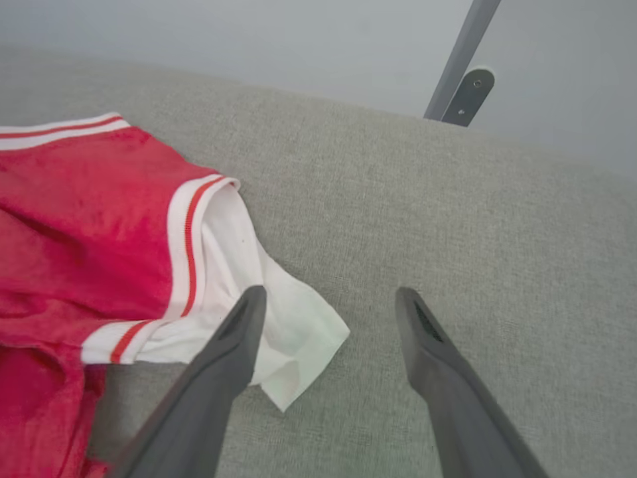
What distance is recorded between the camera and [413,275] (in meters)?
0.200

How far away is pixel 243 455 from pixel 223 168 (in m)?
0.180

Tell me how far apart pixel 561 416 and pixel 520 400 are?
0.081 ft

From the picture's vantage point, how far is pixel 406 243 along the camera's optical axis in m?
0.211

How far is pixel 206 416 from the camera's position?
6.4 centimetres

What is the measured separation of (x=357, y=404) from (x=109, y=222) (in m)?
0.162

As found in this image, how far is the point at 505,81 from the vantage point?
443 millimetres

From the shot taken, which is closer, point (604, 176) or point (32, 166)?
point (32, 166)

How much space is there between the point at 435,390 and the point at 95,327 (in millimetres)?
136

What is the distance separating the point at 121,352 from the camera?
0.133 meters

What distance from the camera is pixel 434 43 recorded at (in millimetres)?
389

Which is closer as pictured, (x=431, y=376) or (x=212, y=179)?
(x=431, y=376)

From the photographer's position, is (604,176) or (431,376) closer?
(431,376)

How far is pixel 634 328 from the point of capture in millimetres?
194

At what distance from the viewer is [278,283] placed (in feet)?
0.595

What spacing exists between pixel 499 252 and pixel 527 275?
23 mm

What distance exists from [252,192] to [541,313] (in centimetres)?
20.1

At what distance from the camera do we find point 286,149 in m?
0.248

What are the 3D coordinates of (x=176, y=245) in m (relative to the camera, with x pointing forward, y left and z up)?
(0.169, 0.073, -0.004)

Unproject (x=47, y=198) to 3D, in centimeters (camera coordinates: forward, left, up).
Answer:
(18.1, 14.9, 2.2)

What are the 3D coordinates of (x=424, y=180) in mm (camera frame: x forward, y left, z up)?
(238, -77, 43)

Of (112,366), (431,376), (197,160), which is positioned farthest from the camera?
(197,160)

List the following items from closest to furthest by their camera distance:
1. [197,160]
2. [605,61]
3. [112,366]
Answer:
1. [112,366]
2. [197,160]
3. [605,61]
